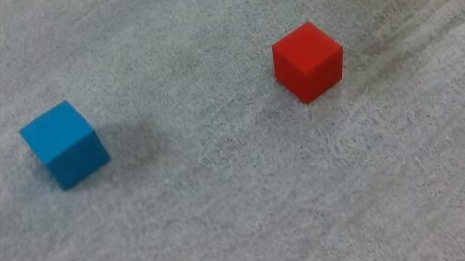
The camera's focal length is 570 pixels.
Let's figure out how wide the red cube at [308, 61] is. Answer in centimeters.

6 cm or so.

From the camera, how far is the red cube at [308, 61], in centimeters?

It's 42 cm away.

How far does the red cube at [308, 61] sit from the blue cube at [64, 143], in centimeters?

Straight line: 18 cm.

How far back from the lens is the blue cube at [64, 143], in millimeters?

I'd say 392 mm.

